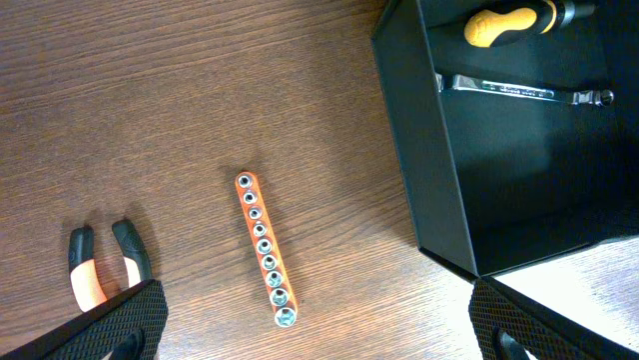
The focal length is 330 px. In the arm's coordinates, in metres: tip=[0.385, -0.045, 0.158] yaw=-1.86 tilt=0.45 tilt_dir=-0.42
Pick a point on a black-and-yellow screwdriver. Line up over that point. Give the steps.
Black-and-yellow screwdriver: pixel (515, 20)
Going straight down, the gripper lands at: (306, 221)
Offset right in the picture ≈ 0.155 m
Offset up in the picture ≈ 0.153 m
Picture right, in the arm's axes = (cos(yaw), sin(yaw)) = (cos(-1.86), sin(-1.86)) = (-0.285, -0.958)
Picture up, in the arm's axes = (-sin(yaw), cos(yaw)) = (0.958, -0.285)
Move = offset right · picture right + offset up · picture up = 0.155 · (-0.285, -0.958) + 0.153 · (0.958, -0.285) = (0.102, -0.192) m
Target = tip + move = (0.385, -0.045) + (0.102, -0.192) = (0.487, -0.237) m
Length of the move = √(0.102² + (-0.192)²) = 0.217 m
Lined up before moving (within 0.02 m)? 0.217 ≥ 0.02, so no
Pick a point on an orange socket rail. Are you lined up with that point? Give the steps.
Orange socket rail: pixel (247, 185)
Going straight down, the gripper lands at: (306, 221)
Offset right in the picture ≈ -0.044 m
Offset up in the picture ≈ 0.029 m
Picture right, in the arm's axes = (cos(yaw), sin(yaw)) = (cos(-1.86), sin(-1.86)) = (-0.285, -0.958)
Picture up, in the arm's axes = (-sin(yaw), cos(yaw)) = (0.958, -0.285)
Move = offset right · picture right + offset up · picture up = -0.044 · (-0.285, -0.958) + 0.029 · (0.958, -0.285) = (0.040, 0.034) m
Target = tip + move = (0.385, -0.045) + (0.040, 0.034) = (0.425, -0.011) m
Length of the move = √(0.040² + 0.034²) = 0.052 m
Lined up (within 0.02 m)? 0.052 ≥ 0.02, so no
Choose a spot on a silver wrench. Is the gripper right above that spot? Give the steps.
Silver wrench: pixel (600, 98)
Going straight down, the gripper lands at: (306, 221)
Offset right in the picture ≈ 0.251 m
Offset up in the picture ≈ 0.104 m
Picture right, in the arm's axes = (cos(yaw), sin(yaw)) = (cos(-1.86), sin(-1.86)) = (-0.285, -0.958)
Picture up, in the arm's axes = (-sin(yaw), cos(yaw)) = (0.958, -0.285)
Move = offset right · picture right + offset up · picture up = 0.251 · (-0.285, -0.958) + 0.104 · (0.958, -0.285) = (0.028, -0.270) m
Target = tip + move = (0.385, -0.045) + (0.028, -0.270) = (0.413, -0.315) m
Length of the move = √(0.028² + (-0.270)²) = 0.271 m
Lined up (within 0.02 m)? 0.271 ≥ 0.02, so no
